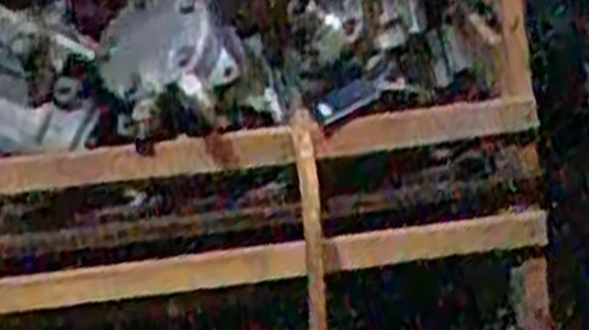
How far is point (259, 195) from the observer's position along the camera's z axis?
1.018 m

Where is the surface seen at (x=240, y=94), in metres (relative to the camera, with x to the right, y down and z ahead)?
(-0.045, -0.060, 0.967)

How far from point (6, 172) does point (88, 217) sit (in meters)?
0.082

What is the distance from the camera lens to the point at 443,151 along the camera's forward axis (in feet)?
3.155

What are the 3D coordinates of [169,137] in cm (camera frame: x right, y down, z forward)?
(-10.4, -2.3, 95.1)

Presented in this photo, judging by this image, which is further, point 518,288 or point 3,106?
point 518,288

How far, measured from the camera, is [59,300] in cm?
99.5

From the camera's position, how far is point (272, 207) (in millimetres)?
1039

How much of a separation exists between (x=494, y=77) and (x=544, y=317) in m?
0.233

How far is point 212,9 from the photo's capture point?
0.952m

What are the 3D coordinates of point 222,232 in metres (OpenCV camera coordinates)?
(-0.065, 0.062, 1.034)

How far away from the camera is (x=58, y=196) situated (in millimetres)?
965

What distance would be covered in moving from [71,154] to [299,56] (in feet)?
0.687

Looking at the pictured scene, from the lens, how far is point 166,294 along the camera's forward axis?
103.1cm

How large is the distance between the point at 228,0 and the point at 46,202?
233 millimetres

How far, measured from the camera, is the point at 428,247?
1000mm

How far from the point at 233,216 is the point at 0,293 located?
215 millimetres

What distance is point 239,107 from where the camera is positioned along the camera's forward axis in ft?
3.178

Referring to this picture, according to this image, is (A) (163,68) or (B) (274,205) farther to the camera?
(B) (274,205)

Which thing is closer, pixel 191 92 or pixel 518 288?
pixel 191 92

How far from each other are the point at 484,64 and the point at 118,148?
330 mm
